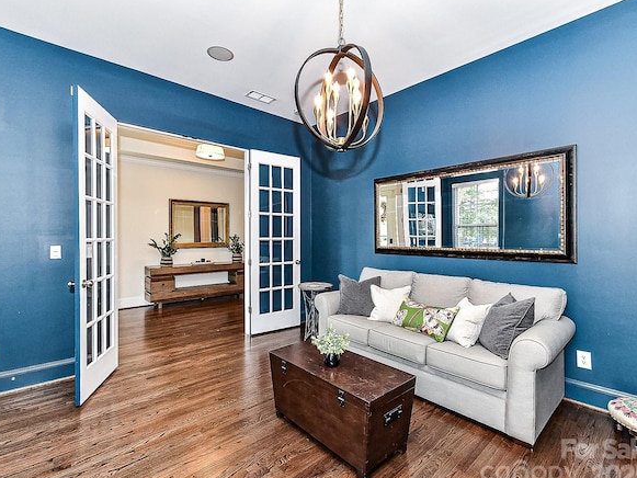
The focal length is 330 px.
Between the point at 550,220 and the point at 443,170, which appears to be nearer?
the point at 550,220

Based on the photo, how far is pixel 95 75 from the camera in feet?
10.8

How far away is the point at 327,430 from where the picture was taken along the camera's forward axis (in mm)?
1999

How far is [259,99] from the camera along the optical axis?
4205mm

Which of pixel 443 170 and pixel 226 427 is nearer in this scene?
pixel 226 427

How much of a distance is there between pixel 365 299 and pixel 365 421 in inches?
68.7

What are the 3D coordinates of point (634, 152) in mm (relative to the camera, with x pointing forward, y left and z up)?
(2353, -2252, 613)

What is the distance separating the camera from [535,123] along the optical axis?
2.84 metres

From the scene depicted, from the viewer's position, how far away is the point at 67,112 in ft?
10.2

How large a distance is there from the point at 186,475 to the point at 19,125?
10.1 ft

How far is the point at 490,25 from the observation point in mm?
2708

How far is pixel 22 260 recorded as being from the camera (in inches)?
115

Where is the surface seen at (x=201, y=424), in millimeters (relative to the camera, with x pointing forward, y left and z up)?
(2360, 824, -1307)

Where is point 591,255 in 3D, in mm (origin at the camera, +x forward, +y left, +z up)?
(2537, -2097, -131)

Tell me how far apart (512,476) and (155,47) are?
4194 mm

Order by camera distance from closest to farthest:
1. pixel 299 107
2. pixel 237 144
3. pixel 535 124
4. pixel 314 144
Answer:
pixel 299 107
pixel 535 124
pixel 237 144
pixel 314 144

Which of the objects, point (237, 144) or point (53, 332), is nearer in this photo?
point (53, 332)

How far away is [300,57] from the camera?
10.6 feet

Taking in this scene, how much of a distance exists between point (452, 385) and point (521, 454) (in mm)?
547

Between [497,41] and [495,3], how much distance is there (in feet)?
1.72

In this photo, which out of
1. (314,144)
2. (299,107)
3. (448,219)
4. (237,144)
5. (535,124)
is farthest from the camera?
(314,144)

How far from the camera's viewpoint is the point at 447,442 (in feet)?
7.02

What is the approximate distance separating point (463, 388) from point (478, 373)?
0.22m
